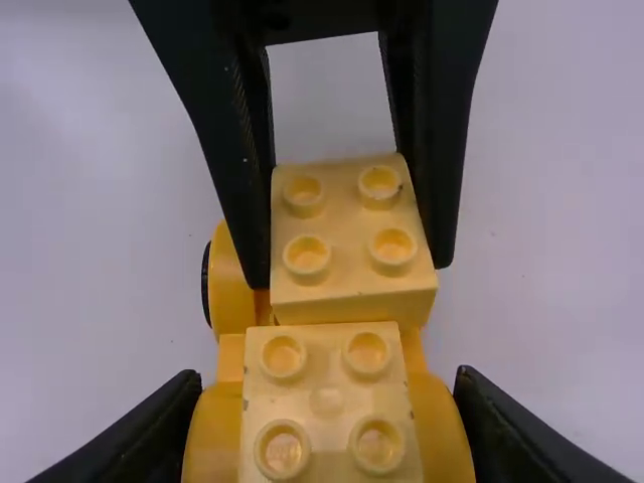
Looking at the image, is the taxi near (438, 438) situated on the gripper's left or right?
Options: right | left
right
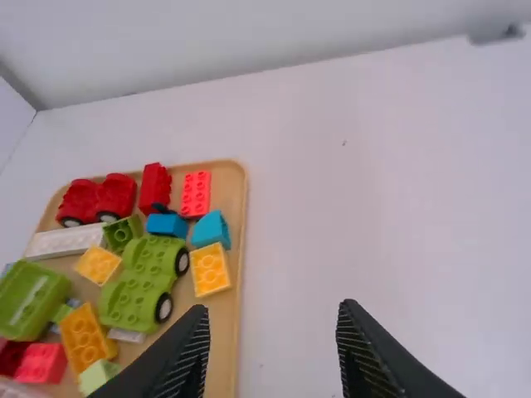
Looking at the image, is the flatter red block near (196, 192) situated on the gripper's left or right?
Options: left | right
left
